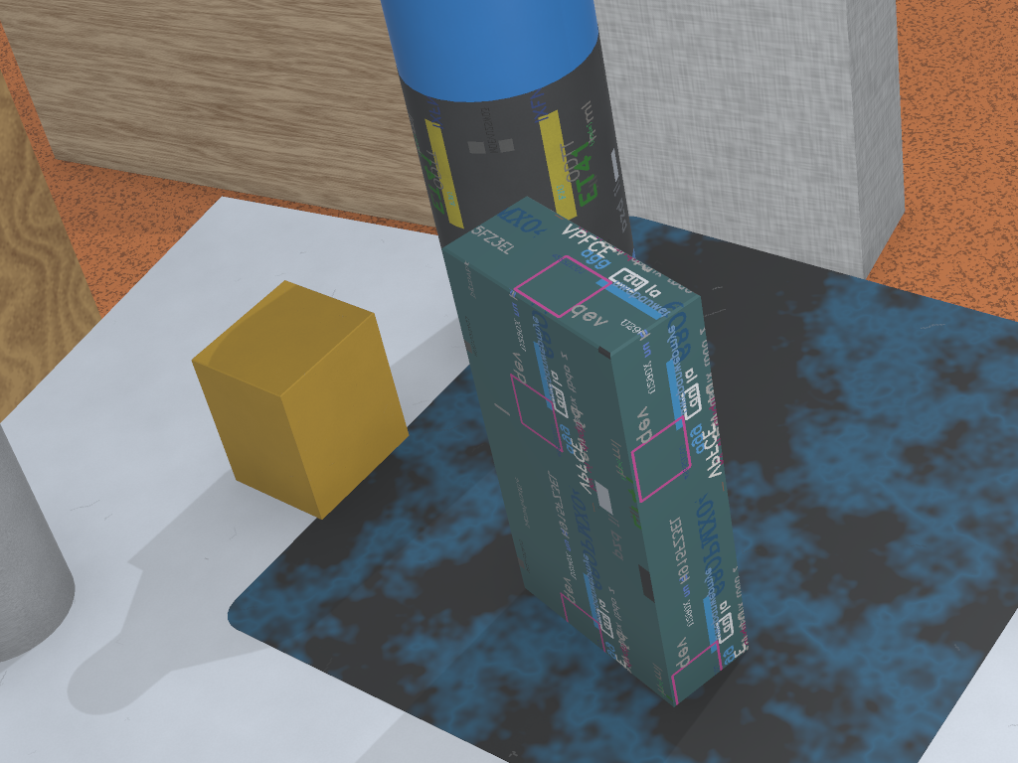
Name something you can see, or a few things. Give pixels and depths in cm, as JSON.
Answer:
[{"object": "box", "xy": [603, 441], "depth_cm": 63.0}]

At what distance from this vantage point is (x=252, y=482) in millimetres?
839

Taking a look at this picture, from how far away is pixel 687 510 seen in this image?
655 millimetres

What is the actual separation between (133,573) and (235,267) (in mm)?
219

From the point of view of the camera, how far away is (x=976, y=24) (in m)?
2.682

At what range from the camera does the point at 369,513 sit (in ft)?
2.681

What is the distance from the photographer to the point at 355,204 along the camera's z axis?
8.449 ft

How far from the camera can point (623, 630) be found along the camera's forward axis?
705 millimetres

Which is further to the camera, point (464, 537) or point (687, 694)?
point (464, 537)

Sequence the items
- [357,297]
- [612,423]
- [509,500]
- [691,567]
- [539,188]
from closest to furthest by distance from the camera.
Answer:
[612,423] < [691,567] < [509,500] < [539,188] < [357,297]

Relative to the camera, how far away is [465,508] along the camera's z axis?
2.654 feet

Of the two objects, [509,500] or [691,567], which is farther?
[509,500]

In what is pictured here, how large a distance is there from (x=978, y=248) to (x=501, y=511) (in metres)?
1.618

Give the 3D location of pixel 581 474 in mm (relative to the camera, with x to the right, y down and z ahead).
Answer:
(26, 33, 660)

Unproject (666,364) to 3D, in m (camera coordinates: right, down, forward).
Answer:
(0.052, -0.006, 0.612)

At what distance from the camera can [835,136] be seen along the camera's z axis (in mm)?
2154

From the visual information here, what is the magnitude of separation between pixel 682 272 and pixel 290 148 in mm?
1721

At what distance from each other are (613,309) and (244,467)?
280 mm
